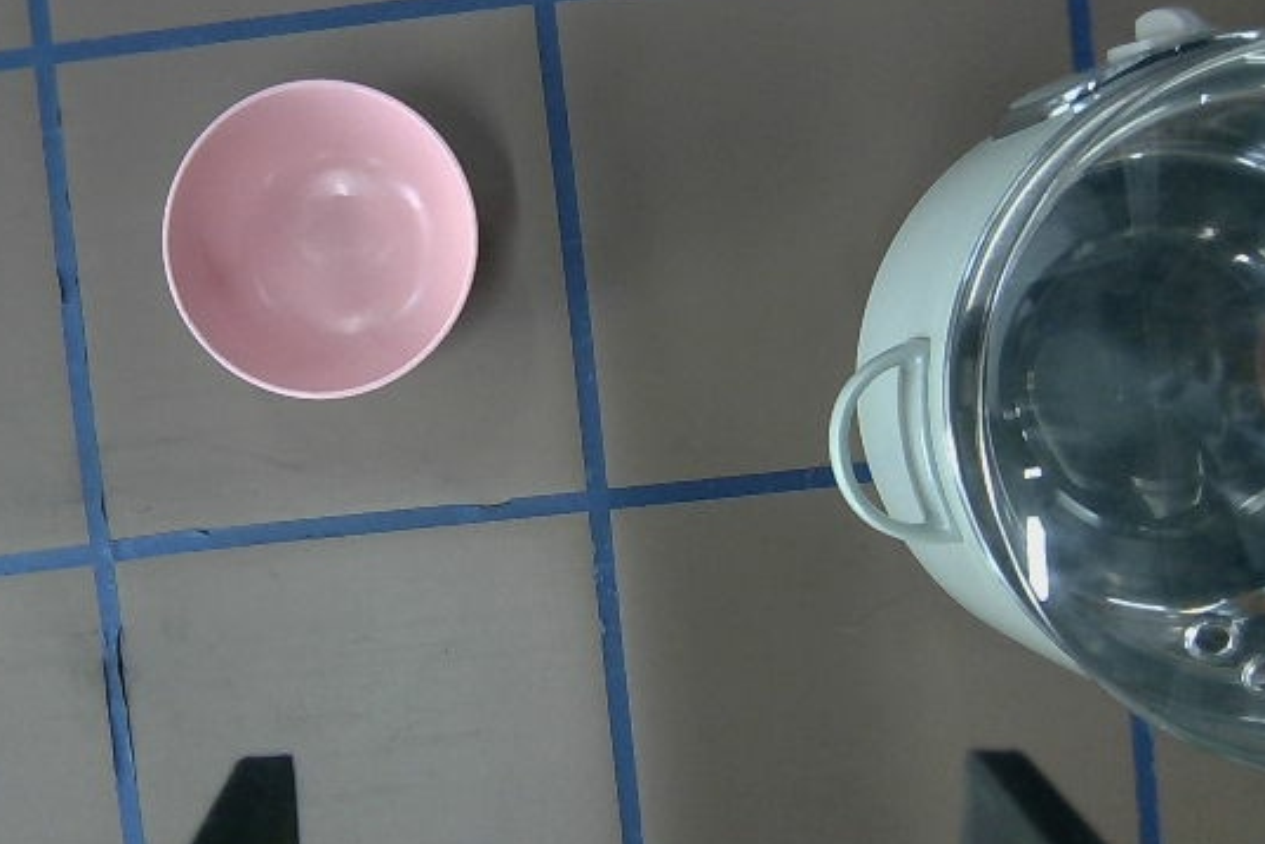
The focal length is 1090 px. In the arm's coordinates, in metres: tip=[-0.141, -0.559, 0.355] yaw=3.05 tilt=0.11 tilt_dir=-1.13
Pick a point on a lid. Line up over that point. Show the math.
Lid: at (1115, 390)
Going straight down, the gripper lands at: (606, 499)
Gap right in the picture: about 0.210 m
Gap up in the picture: about 0.049 m
Picture right, in the arm's axes = (cos(yaw), sin(yaw)) = (cos(3.05), sin(3.05)) = (-0.996, 0.091)
Picture up, in the arm's axes = (-sin(yaw), cos(yaw)) = (-0.091, -0.996)
Move = gap right * picture right + gap up * picture up = 0.210 * (-0.996, 0.091) + 0.049 * (-0.091, -0.996) = (-0.214, -0.030) m
Target = tip + move = (-0.141, -0.559) + (-0.214, -0.030) = (-0.355, -0.589) m
Distance to move = sqrt((-0.214)^2 + (-0.030)^2) = 0.216 m
Lined up before the move (within 0.02 m)? 0.216 >= 0.02, so no
